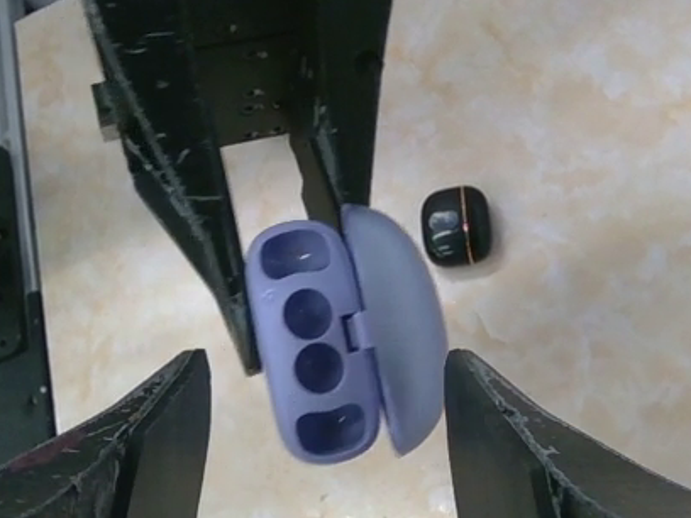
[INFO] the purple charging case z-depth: 0.187 m
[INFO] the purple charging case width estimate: 0.046 m
